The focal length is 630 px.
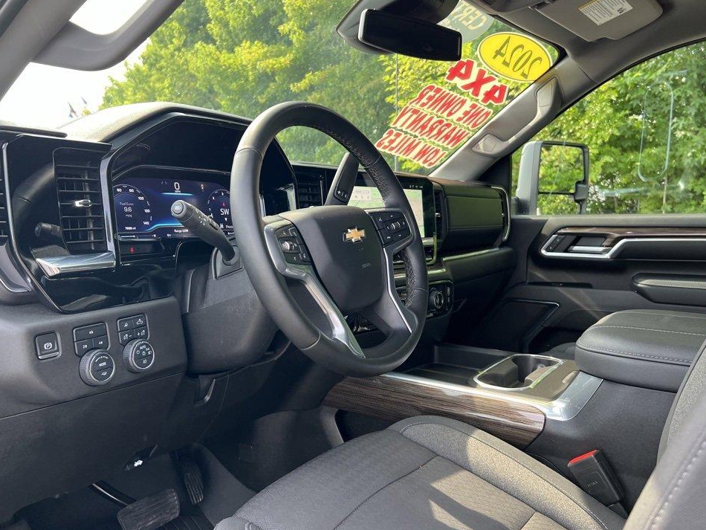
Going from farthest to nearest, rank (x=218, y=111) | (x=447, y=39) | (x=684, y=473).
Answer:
(x=447, y=39)
(x=218, y=111)
(x=684, y=473)

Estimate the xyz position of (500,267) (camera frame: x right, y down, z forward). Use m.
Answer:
(0.61, 0.01, 2.62)

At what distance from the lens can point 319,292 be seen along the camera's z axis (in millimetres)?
1121

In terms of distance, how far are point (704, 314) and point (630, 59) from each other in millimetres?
985

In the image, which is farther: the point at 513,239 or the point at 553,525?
the point at 513,239

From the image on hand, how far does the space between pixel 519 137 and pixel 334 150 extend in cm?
121

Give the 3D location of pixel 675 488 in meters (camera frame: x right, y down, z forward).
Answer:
(0.28, 0.20, 0.55)

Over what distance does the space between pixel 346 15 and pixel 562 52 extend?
103 centimetres

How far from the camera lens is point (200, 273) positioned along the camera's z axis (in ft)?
4.31

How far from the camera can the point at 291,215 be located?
1.19 m

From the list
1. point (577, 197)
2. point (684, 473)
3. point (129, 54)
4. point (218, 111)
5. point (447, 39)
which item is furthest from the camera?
point (577, 197)

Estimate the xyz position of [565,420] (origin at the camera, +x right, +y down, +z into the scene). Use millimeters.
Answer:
(500, 365, 1489)

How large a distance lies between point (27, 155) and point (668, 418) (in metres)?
1.16

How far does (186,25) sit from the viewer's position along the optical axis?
5.36 feet

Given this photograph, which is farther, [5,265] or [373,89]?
[373,89]

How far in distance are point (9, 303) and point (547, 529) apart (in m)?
0.99

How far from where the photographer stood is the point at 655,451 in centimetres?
140

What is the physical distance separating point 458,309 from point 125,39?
1.72 metres

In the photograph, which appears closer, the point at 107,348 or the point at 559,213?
the point at 107,348

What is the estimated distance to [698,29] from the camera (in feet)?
7.34

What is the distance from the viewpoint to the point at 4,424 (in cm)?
108

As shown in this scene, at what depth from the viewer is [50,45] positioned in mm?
969

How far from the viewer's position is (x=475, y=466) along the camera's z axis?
4.13 feet
